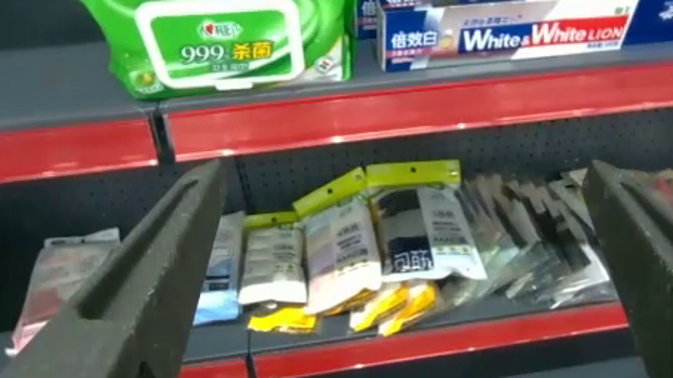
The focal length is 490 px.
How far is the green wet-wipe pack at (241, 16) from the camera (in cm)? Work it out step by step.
Physical span: about 18.8 cm
Opposite edges: (100, 26), (356, 8)
Span in the image = sqrt((356 - 100)^2 + (26 - 8)^2) = 257 px
Distance = focal length * physical span / span in the image = 490 * 18.8 / 257 = 35.8 cm
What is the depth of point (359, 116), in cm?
41.3
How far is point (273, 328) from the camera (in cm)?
71.1
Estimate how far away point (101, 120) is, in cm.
39.6
